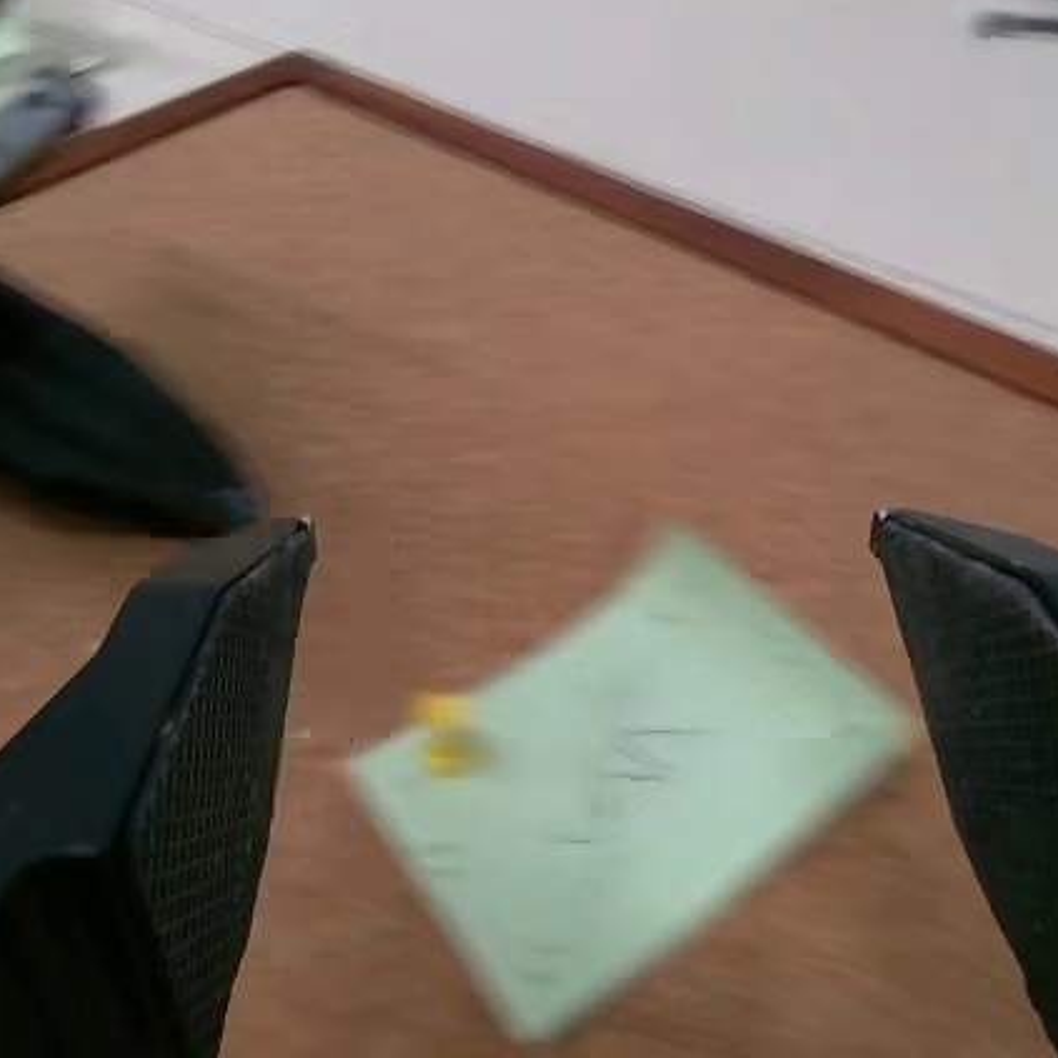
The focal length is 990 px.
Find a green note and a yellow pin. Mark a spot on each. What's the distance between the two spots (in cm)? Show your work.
Green note: at (636, 761), depth ≈ 15.9 cm
Yellow pin: at (443, 729), depth ≈ 16.1 cm
Gap across the image ≈ 3.2 cm
Depth gap = 16.1 − 15.9 = 0.2 cm
Straight-line distance = √(gap across the image² + depth gap²) = √(3.2² + 0.2²) = 3.2 cm
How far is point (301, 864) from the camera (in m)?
0.148
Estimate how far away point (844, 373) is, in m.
0.230
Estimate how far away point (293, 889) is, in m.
0.145
